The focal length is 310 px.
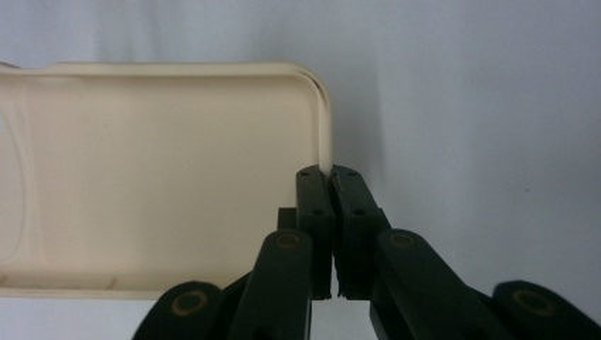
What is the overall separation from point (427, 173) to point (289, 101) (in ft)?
0.230

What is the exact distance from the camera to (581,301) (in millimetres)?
121

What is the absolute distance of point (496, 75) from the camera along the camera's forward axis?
124 millimetres

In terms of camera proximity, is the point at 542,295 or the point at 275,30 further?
the point at 275,30

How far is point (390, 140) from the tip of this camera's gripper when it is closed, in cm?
4.4

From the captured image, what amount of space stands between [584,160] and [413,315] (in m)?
0.116

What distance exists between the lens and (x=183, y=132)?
0.381 ft

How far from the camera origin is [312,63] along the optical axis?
0.477 feet

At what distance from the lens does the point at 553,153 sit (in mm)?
120

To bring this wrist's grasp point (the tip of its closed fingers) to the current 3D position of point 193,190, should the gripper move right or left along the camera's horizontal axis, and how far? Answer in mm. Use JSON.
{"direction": "left", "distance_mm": 52}

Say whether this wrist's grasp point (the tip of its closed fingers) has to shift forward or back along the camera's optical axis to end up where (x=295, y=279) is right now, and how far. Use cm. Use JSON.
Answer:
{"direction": "back", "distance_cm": 5.6}

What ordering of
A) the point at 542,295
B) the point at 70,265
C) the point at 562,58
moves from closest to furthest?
the point at 542,295
the point at 562,58
the point at 70,265

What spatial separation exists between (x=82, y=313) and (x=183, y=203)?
5.72 inches

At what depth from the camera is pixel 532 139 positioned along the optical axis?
4.80 inches

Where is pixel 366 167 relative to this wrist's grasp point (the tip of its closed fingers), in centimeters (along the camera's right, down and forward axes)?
(2.1, -0.9, 2.8)

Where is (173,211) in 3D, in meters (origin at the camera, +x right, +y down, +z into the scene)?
(-0.052, 0.017, 0.126)

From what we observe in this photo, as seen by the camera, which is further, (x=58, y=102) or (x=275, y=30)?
(x=275, y=30)

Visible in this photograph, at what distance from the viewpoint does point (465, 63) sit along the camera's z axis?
0.418ft

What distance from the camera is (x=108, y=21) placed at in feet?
0.586

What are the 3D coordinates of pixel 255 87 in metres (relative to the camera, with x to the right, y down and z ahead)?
(-0.015, -0.029, 0.106)

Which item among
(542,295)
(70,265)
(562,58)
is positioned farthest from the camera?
(70,265)

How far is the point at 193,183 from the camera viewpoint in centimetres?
12.1

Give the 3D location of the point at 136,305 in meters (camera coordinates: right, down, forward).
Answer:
(-0.100, 0.082, 0.186)

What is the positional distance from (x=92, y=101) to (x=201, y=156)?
0.158 feet

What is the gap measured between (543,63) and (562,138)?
0.030 m

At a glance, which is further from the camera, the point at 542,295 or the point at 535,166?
the point at 535,166

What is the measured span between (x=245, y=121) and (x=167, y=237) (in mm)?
62
